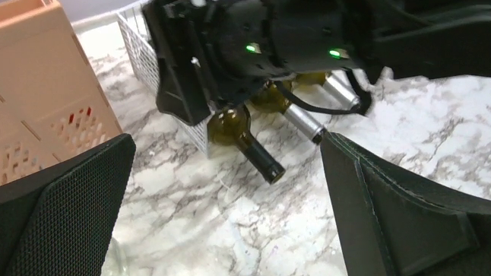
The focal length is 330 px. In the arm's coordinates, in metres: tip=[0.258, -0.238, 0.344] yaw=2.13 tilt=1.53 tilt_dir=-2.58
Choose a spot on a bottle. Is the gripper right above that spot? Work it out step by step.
Bottle: at (229, 122)
Spot straight below the gripper: (220, 275)
Gap right in the image ≈ 0.006 m
Gap up in the image ≈ 0.178 m
Image right, in the arm's axes = (cos(yaw), sin(yaw)) = (cos(2.13), sin(2.13)) = (-0.531, 0.848)
Image up, in the arm's axes = (-sin(yaw), cos(yaw)) = (-0.848, -0.531)
Move = gap right × image right + gap up × image up = 0.006 × (-0.531, 0.848) + 0.178 × (-0.848, -0.531) = (-0.154, -0.089) m
New position = tip + move = (0.258, -0.238) + (-0.154, -0.089) = (0.104, -0.327) m
Length of the move = √((-0.154)² + (-0.089)²) = 0.178 m
Lined up (within 0.02 m)? 0.178 ≥ 0.02, so no
